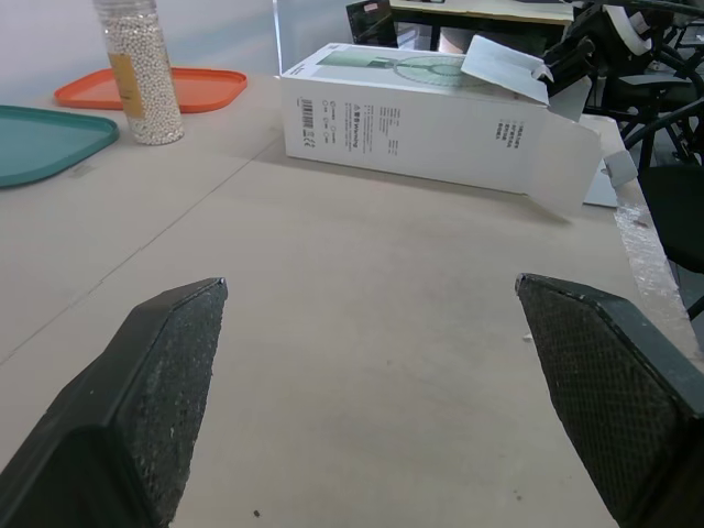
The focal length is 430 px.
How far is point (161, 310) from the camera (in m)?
0.074
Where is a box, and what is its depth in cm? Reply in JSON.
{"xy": [380, 109], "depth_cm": 39.2}
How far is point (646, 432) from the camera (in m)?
0.062
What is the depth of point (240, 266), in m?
0.307
